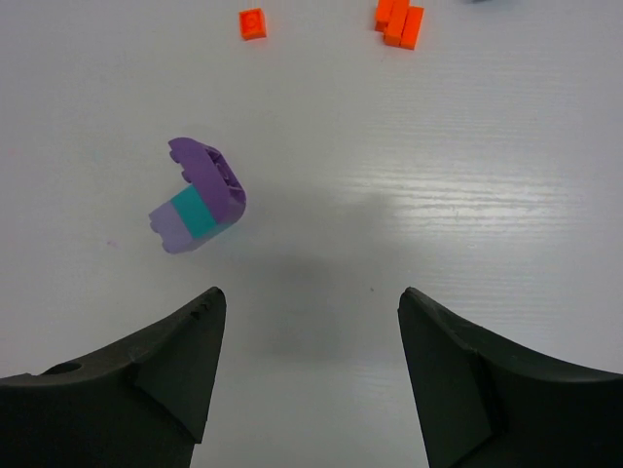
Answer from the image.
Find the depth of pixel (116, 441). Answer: 2.7 inches
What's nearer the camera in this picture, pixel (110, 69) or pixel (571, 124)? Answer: pixel (571, 124)
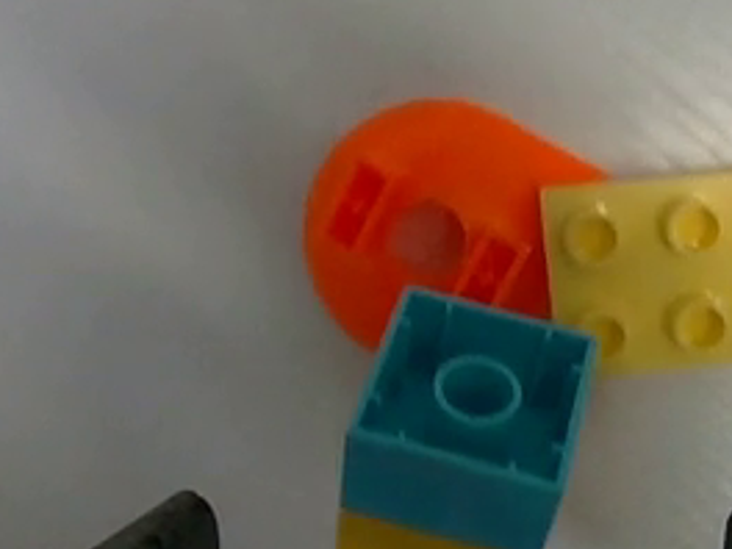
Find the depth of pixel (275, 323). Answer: 7.8 inches
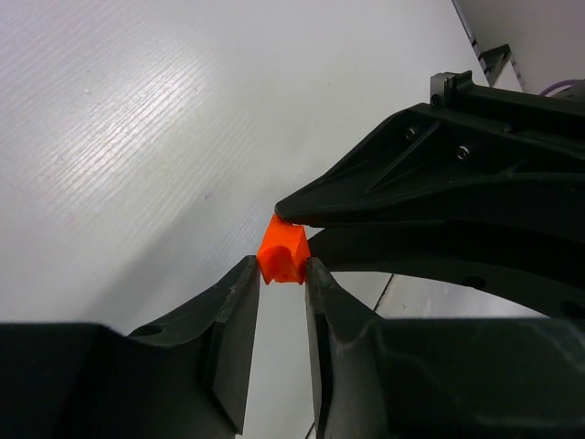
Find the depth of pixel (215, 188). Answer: 13.0 inches
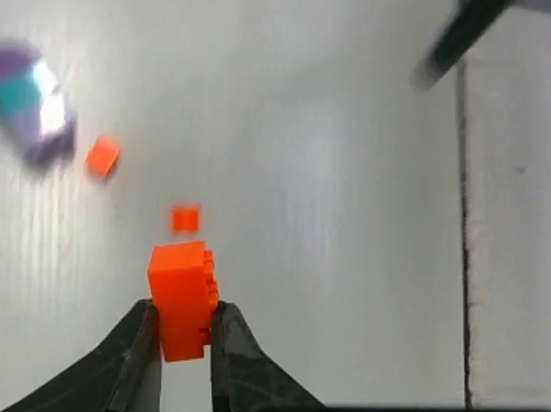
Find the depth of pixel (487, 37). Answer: 18.0 inches
